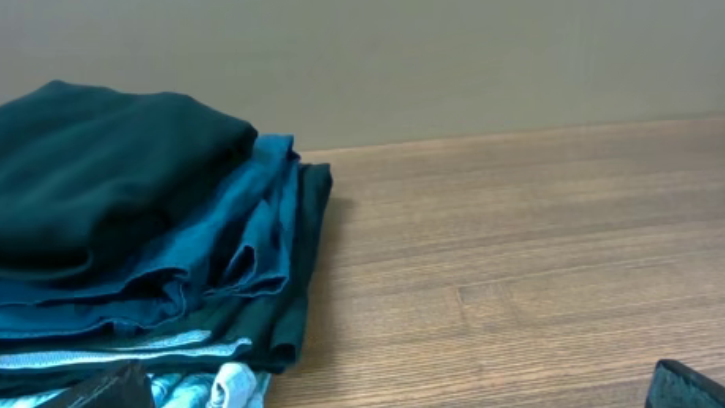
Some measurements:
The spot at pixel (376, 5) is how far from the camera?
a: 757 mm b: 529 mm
b
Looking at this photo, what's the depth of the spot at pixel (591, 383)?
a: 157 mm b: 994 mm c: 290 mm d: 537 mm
c
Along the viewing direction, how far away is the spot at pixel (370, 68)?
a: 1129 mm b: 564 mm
b
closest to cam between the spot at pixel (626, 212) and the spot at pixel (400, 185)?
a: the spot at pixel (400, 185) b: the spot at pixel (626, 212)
b
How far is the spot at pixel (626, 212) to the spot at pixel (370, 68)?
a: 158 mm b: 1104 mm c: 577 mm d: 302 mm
d
